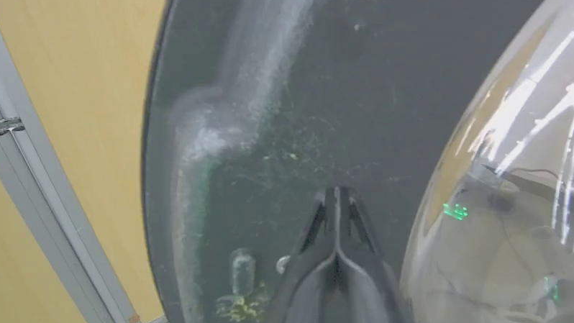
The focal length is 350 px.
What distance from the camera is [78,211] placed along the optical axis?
611 mm

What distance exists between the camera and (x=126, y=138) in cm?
61.0

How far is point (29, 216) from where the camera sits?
578 mm

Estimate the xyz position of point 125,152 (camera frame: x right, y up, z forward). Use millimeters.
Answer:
(-260, 13, 616)

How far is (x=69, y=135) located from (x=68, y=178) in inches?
2.69

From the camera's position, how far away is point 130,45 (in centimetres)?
56.8

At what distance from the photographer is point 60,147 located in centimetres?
57.1

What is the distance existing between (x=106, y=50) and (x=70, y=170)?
0.623 ft

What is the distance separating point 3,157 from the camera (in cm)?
54.2

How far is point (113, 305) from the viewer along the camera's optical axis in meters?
0.68

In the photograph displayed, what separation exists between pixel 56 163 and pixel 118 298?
0.897 feet

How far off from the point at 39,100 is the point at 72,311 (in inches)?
14.33

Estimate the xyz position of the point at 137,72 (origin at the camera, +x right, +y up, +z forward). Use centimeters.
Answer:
(-22.8, 13.6, 58.4)

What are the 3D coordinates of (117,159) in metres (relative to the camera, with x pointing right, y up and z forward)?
(-0.271, 0.002, 0.613)

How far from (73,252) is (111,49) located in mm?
335

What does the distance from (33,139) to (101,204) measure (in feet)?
0.45

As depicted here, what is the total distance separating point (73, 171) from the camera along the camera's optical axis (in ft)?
1.93

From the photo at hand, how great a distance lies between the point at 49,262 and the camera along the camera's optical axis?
609 mm
